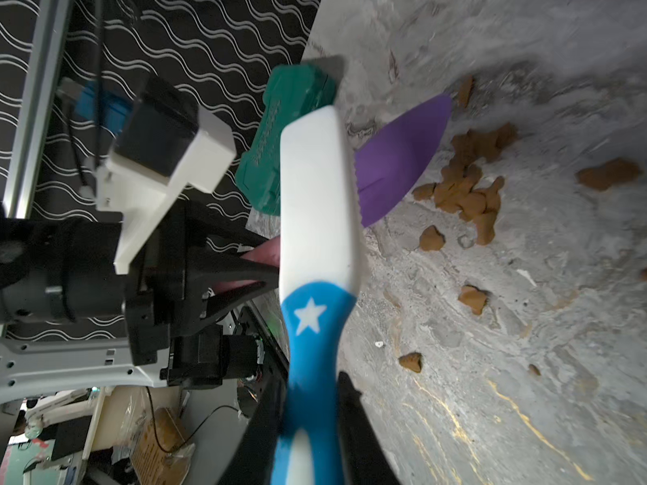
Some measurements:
Operator: From where this photo was taken, how far away is the brush @ 319,202?
A: 0.164 meters
B: 0.111 meters
Robot: B
Operator: From this vantage point, how far off is the spot at 564,45?
A: 0.127 meters
B: 0.669 meters
C: 0.221 meters
D: 0.385 meters
Robot: C
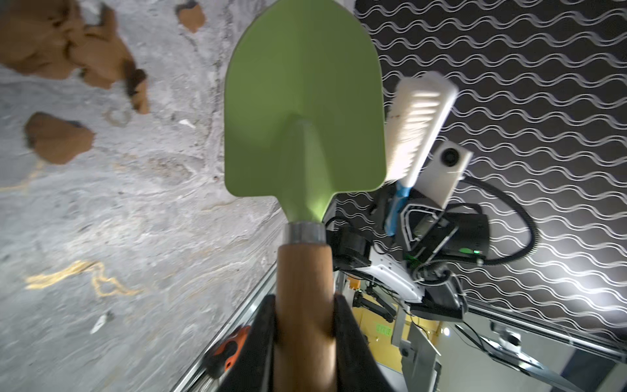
Operator: From where this photo was taken, how far away is the spot at 180,62?
A: 0.171 meters
B: 0.103 meters
C: 0.062 meters
D: 0.282 meters
Robot: A
Operator: From this vantage point, how far off is the hand trowel @ 301,102?
A: 0.220 meters
B: 0.101 meters
Robot: B
